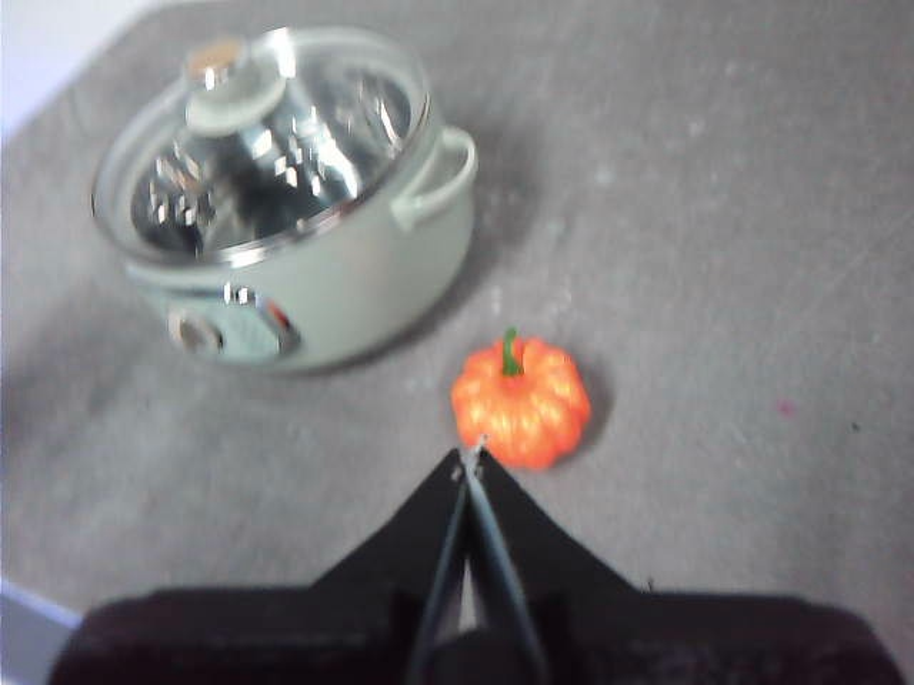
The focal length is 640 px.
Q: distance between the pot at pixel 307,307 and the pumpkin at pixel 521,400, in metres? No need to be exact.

about 0.14 metres

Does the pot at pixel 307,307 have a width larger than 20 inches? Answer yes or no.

no

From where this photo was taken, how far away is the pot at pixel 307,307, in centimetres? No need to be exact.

about 40 centimetres

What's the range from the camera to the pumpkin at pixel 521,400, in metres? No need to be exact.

about 0.37 metres

